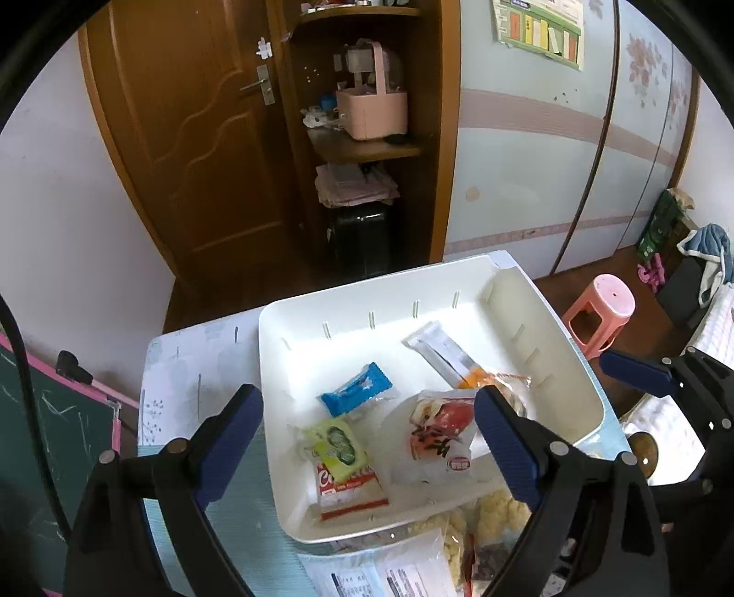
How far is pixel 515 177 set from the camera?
0.772m

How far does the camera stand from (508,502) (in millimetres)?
197

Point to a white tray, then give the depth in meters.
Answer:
(349, 299), 0.329 meters

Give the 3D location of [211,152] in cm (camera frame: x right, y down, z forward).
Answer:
(-69.3, -71.5, 99.1)

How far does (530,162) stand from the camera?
732 millimetres

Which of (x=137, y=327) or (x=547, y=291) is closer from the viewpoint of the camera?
(x=137, y=327)

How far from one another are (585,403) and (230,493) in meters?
0.406

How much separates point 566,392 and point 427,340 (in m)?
0.186

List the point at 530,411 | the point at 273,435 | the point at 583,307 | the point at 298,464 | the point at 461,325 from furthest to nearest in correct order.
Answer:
the point at 583,307, the point at 461,325, the point at 530,411, the point at 298,464, the point at 273,435

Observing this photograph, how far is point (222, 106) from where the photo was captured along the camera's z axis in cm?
84.7

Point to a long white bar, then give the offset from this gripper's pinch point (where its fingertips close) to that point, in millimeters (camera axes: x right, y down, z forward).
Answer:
[436, 352], offset (88, 15, 204)

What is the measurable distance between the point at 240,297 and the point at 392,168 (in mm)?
942

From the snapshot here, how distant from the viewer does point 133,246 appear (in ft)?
3.256

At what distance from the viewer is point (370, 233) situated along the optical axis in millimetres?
1087

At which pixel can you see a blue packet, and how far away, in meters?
(356, 388), 0.309 meters

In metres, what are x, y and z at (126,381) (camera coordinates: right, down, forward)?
(-0.953, 0.282, 0.805)

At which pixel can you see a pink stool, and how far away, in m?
(601, 312), 0.827 m

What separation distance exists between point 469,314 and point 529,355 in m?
0.106

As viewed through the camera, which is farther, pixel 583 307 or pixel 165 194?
pixel 165 194

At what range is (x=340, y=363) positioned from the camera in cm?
35.1

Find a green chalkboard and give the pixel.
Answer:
(46,436)

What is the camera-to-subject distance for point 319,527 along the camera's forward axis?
0.202 meters
